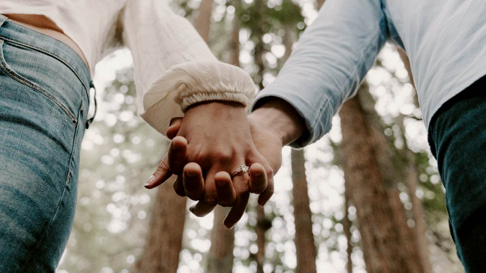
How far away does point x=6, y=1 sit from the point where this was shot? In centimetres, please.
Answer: Estimated at 56.8 centimetres.
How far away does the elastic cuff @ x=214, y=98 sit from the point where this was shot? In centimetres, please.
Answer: Estimated at 56.7 centimetres.
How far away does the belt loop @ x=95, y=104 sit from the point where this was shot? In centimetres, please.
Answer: Estimated at 63.8 centimetres.
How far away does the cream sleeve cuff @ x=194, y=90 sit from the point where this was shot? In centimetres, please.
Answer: Estimated at 56.7 centimetres.
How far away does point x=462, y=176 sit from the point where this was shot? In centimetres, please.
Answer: Estimated at 47.0 centimetres.
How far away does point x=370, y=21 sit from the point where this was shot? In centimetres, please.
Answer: Estimated at 67.1 centimetres.
